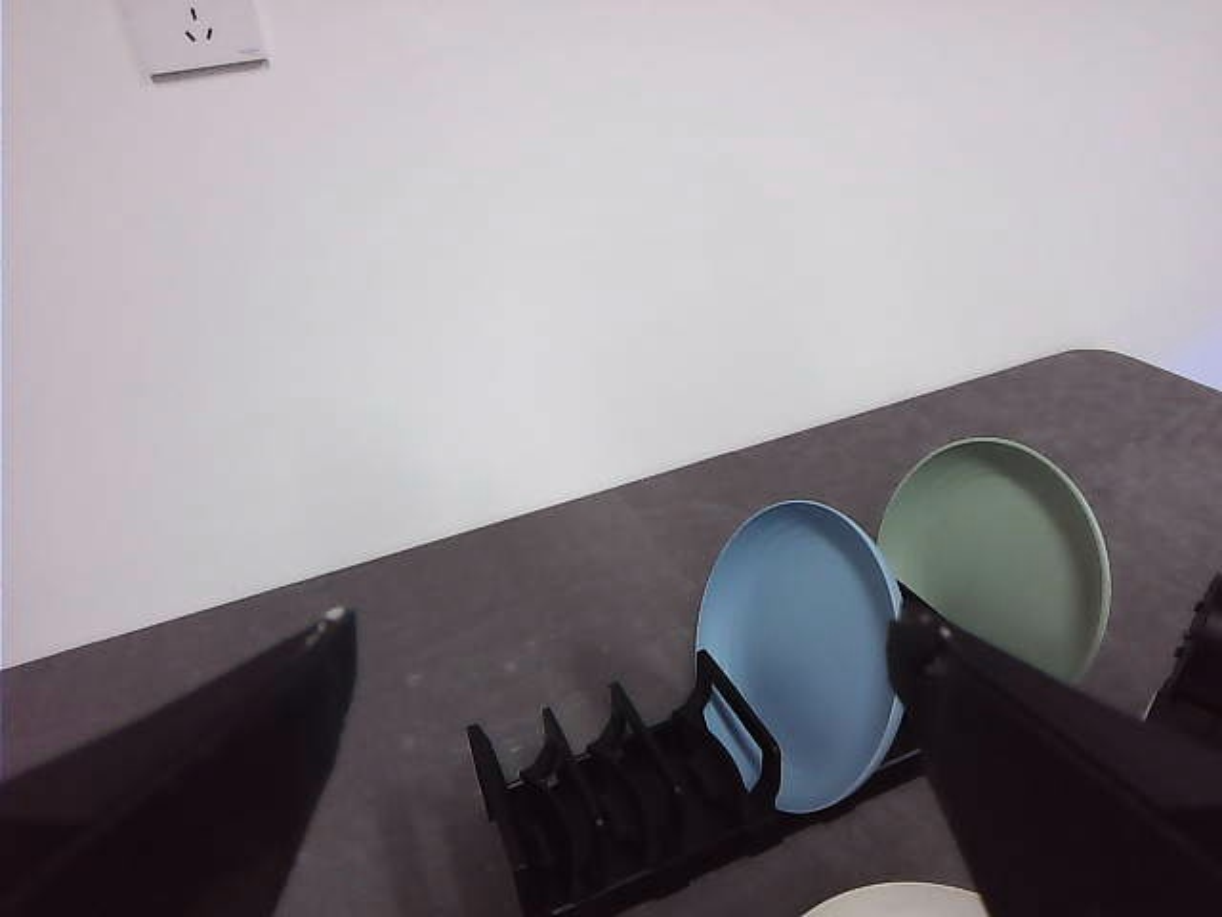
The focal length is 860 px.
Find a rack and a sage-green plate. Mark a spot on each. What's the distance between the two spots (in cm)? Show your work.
Rack: pixel (611, 810), depth ~ 57.6 cm
Sage-green plate: pixel (1001, 547), depth ~ 62.9 cm
Offset in the image plane ~ 32.8 cm
Depth offset = 62.9 - 57.6 = 5.3 cm
Total distance = sqrt(offset in the image plane**2 + depth offset**2) = sqrt(32.8**2 + 5.3**2) = 33.2 cm
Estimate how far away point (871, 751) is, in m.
0.511
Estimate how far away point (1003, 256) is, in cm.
104.2
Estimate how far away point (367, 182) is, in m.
0.745
